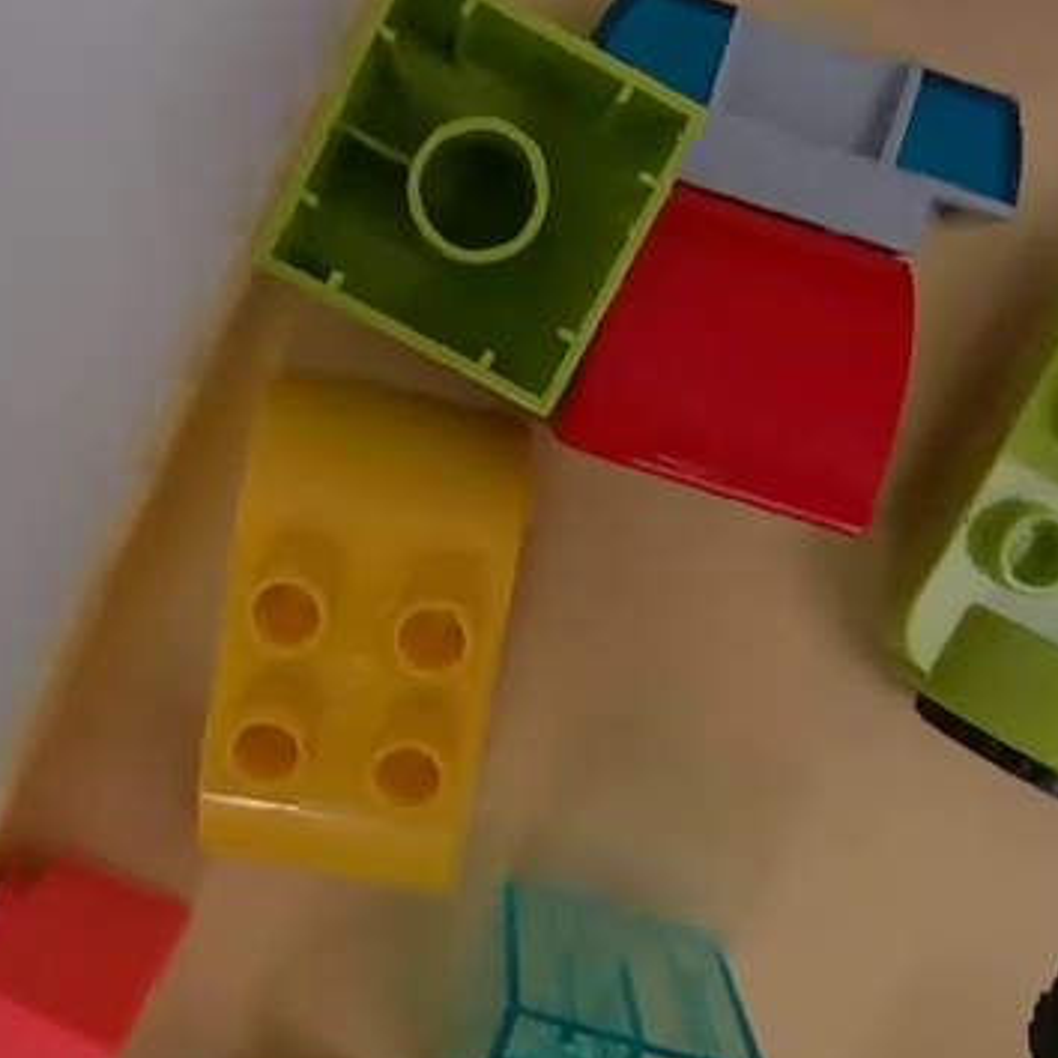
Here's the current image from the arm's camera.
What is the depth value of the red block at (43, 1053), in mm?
134 mm.

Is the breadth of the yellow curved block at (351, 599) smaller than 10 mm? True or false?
False.

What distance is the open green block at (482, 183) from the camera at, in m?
0.117 m.

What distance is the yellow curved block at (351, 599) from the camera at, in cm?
13.3 cm.

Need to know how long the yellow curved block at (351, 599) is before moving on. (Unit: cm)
5.9 cm.

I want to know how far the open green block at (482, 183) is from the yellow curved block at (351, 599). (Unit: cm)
4.7 cm.

